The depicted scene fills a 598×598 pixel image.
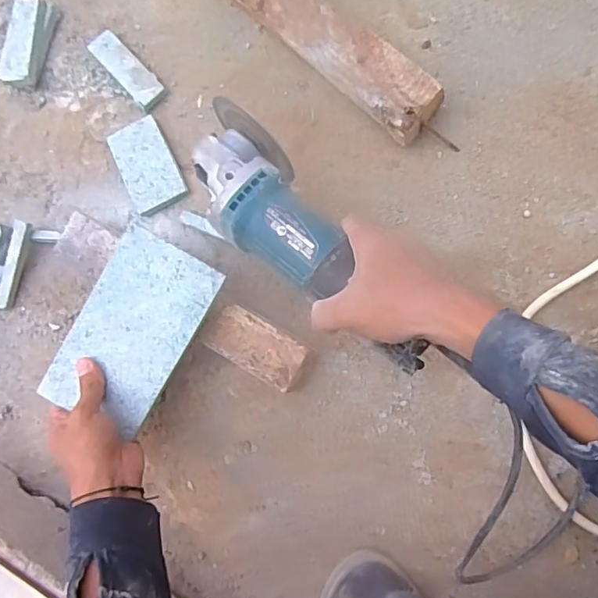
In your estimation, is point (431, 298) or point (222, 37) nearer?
point (431, 298)

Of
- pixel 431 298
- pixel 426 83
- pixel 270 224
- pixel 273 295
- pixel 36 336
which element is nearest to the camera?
pixel 431 298

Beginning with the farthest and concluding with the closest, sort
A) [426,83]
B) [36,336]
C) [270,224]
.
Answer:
1. [36,336]
2. [426,83]
3. [270,224]

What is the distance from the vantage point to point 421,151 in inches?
21.12

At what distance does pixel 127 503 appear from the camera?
0.422 m

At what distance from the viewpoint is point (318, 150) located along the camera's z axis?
56.4 cm

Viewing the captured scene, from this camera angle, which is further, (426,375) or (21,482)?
(21,482)

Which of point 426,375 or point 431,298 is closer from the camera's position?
point 431,298

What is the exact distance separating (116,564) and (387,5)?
587mm

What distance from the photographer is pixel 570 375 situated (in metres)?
0.267

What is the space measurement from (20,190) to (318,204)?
351mm

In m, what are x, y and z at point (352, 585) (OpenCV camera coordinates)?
(0.051, 0.271, 0.469)

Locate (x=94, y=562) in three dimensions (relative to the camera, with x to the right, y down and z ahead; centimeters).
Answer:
(-14.7, 19.2, 37.6)

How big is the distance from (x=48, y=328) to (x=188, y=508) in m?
0.255

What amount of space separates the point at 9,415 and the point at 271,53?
495 mm

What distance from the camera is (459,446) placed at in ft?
1.616

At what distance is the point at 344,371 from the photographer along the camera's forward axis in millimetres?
522

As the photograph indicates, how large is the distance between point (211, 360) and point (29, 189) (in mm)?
296

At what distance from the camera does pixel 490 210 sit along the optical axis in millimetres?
511

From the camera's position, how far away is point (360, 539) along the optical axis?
19.65 inches

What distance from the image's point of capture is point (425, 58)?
54.7 cm

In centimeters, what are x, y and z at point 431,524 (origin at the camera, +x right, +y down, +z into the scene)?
(13.1, 22.2, 48.7)

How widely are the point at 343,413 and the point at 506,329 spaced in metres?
0.261
